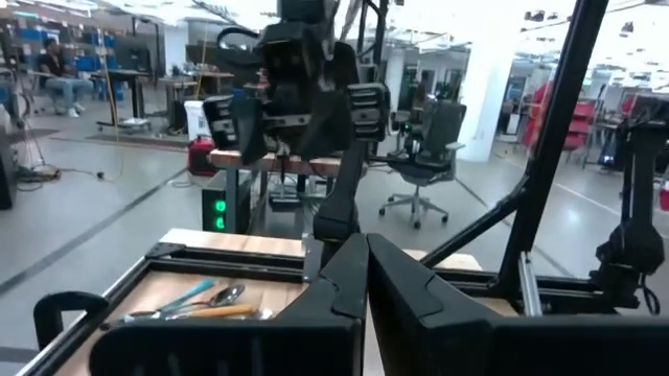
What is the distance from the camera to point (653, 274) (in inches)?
28.34

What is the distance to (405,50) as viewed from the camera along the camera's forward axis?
4.982m

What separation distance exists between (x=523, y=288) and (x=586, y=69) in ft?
1.366

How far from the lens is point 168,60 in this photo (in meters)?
5.027

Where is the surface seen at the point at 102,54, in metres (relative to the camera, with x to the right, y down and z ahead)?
(-3.311, -1.924, 4.740)

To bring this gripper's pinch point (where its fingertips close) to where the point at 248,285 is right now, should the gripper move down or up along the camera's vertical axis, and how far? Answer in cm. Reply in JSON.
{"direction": "down", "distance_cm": 16.9}

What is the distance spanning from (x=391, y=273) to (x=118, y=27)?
19.902 feet

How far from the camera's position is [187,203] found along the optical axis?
3.261 meters

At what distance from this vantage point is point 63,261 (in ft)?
7.122

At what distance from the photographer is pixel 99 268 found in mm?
2134

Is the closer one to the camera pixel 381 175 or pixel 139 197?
pixel 139 197

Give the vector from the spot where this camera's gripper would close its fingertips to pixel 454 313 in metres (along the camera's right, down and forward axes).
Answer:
(0.010, 0.002, -0.052)

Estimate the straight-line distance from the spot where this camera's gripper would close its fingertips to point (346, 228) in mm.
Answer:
535

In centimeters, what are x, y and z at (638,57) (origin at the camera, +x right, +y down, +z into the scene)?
(430.1, -189.3, 477.9)

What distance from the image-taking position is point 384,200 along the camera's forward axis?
12.430 feet

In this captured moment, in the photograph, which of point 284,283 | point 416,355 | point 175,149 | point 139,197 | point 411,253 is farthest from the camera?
point 175,149

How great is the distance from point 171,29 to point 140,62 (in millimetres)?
657

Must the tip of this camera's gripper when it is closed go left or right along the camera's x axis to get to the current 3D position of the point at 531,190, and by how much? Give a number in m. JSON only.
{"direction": "right", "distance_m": 0.361}

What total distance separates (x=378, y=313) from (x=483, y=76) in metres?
5.647

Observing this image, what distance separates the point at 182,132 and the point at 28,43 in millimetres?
2111

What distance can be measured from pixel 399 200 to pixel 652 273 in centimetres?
292.0

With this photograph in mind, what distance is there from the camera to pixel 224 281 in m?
0.670

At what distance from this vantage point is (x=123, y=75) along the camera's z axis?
16.084 ft

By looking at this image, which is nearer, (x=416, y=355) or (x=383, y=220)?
(x=416, y=355)

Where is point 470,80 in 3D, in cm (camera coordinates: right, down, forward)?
(200.3, -163.8, 502.8)

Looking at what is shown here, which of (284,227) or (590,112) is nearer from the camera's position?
(284,227)

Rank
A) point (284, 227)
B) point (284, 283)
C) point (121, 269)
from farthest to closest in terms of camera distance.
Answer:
point (284, 227) > point (121, 269) > point (284, 283)
